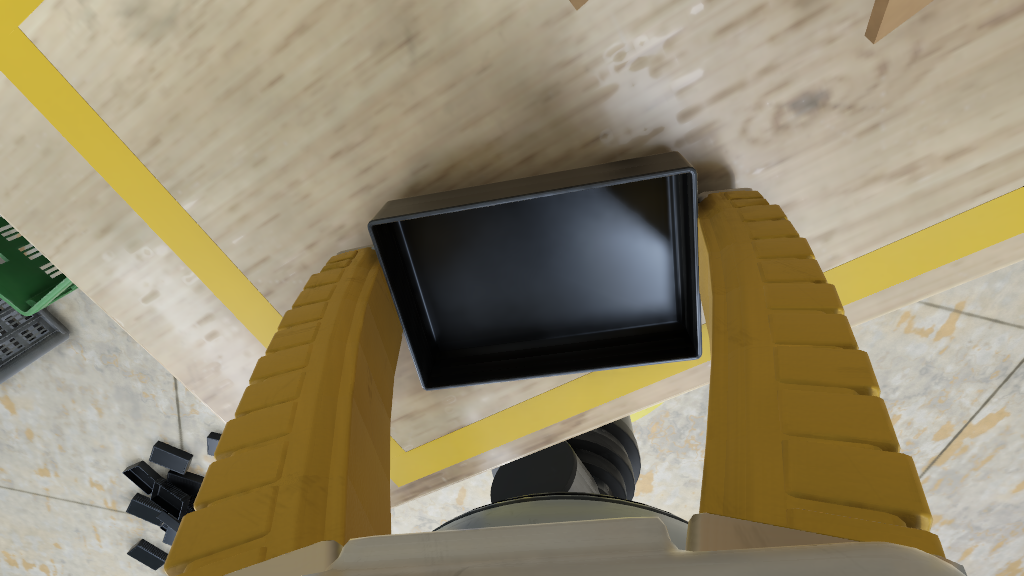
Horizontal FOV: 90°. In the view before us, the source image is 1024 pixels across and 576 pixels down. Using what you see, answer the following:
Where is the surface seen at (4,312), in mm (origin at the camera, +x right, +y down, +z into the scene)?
(-1073, 52, 1086)

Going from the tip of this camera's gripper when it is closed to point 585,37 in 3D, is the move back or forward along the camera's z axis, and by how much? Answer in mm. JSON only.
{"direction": "back", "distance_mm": 23}

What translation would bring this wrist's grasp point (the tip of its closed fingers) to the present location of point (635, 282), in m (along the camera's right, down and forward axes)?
(0.033, 0.007, 0.008)

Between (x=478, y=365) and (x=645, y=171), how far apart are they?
0.291ft

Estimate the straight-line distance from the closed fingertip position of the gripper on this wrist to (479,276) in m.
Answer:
0.023

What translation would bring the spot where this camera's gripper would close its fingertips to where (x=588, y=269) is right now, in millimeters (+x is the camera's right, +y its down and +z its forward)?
(17, 2, 7)

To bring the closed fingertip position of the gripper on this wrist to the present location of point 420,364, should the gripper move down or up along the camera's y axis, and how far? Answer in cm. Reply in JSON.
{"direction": "down", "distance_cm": 3.5}

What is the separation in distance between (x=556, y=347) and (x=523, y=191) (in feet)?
0.208

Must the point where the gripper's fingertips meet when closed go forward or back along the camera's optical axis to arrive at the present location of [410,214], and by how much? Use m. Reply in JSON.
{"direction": "back", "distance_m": 0.018}

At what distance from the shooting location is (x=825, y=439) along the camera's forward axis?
0.067 meters

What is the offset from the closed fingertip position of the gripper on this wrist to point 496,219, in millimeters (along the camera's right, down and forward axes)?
(-14, -14, 0)

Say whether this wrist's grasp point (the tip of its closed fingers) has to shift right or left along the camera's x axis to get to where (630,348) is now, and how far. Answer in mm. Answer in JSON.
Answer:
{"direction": "right", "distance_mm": 32}

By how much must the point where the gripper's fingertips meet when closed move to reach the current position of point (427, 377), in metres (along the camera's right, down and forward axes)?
(-0.039, 0.040, 0.014)

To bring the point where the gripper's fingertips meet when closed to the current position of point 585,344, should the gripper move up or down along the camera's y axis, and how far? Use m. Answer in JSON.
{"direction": "down", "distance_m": 0.029}

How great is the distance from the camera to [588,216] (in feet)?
0.544

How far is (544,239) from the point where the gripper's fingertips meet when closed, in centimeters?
0.8

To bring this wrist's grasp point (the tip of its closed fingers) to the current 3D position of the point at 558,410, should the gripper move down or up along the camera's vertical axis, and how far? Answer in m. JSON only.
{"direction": "down", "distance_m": 0.058}

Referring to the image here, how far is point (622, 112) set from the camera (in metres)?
0.153

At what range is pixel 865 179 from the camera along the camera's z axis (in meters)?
0.158

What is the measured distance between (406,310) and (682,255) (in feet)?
0.303
